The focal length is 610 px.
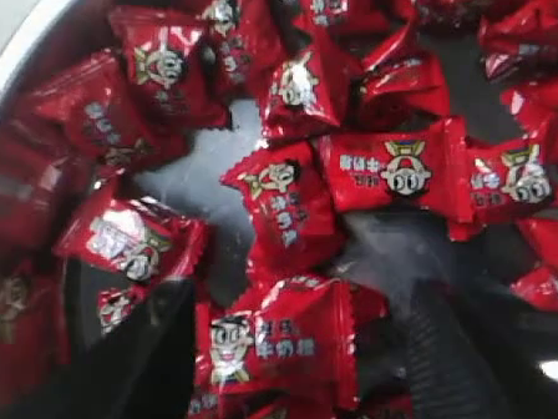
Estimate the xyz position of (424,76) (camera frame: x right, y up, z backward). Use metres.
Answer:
(0.038, 0.034, -0.156)

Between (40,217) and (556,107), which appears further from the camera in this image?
(40,217)

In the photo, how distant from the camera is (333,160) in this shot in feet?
0.564

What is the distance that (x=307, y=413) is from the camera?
168 mm

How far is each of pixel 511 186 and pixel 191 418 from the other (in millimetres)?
103

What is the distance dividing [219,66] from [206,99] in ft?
0.039

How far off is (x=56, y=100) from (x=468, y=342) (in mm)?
127

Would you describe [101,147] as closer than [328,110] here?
No

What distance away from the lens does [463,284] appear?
0.564 feet

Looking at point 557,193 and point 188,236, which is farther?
point 188,236

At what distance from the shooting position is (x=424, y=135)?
15.6 cm

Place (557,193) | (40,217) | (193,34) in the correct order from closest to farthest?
(557,193), (193,34), (40,217)

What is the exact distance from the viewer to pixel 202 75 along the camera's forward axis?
0.564ft

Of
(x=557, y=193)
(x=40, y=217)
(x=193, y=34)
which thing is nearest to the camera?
(x=557, y=193)

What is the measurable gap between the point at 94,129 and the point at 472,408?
126 mm

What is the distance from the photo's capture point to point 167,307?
0.337 ft

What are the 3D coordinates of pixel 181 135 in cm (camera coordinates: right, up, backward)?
(-3.0, 2.3, -18.7)

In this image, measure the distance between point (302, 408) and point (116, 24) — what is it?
11.5 centimetres

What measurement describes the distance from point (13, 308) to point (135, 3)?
0.094 m

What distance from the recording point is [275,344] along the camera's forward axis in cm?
15.1

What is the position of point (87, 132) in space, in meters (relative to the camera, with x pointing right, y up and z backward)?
(-0.053, 0.021, -0.172)

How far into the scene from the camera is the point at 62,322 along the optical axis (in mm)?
198

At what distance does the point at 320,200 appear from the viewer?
16.7 centimetres
